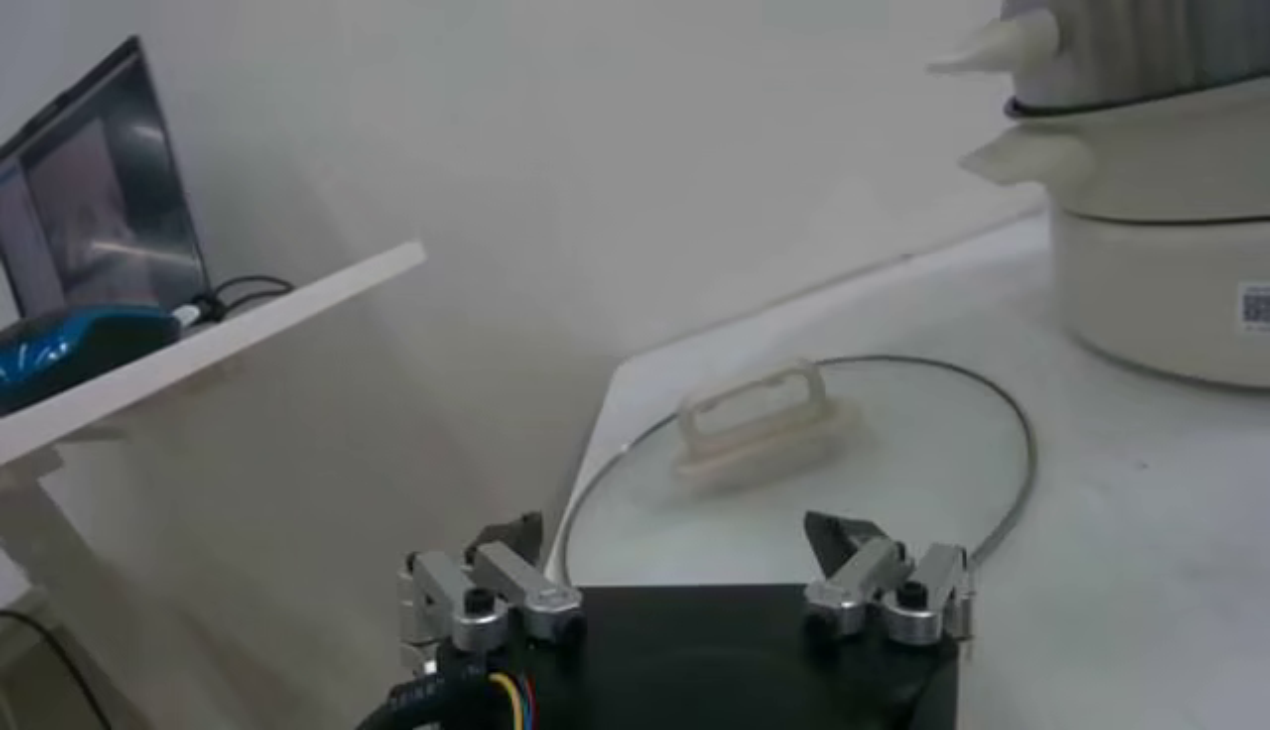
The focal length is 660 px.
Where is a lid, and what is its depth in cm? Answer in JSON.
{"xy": [927, 465], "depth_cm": 35.9}
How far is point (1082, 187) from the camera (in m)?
0.328
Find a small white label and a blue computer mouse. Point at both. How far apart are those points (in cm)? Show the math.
Small white label: at (1255, 290), depth ≈ 27.9 cm
Blue computer mouse: at (72, 344), depth ≈ 30.9 cm
Offset across the image ≈ 53.5 cm
Depth offset = 30.9 − 27.9 = 3.0 cm
Distance = √(offset across the image² + depth offset²) = √(53.5² + 3.0²) = 53.6 cm
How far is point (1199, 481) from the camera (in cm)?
27.8
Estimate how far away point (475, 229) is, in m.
0.715
